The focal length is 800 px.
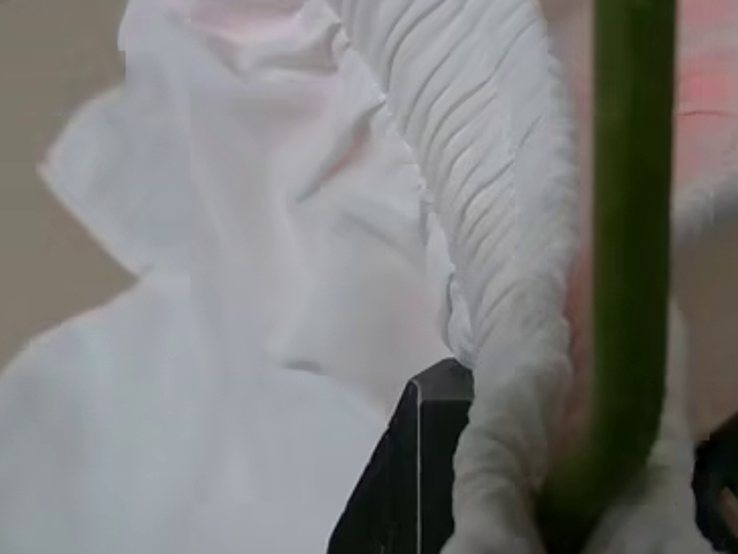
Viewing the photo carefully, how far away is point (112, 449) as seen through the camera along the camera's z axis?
0.305 meters

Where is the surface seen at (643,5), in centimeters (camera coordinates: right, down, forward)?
(2.4, -2.3, 6.9)

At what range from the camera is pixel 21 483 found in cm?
30.6

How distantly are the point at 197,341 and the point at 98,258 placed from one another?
6.8 centimetres

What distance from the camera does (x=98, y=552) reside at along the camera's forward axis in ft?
0.937

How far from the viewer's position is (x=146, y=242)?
0.334m

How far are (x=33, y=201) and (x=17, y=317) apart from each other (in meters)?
0.056

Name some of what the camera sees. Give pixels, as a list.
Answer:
- wire hanger (633, 161)

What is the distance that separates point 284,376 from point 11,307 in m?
0.135

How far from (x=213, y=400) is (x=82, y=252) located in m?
0.097

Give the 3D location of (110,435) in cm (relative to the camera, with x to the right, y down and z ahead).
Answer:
(-9.7, 6.0, 30.7)

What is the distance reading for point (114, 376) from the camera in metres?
0.319

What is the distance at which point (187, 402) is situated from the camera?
0.300 m

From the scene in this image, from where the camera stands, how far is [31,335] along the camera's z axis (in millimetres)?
332

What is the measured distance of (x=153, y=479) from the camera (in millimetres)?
293
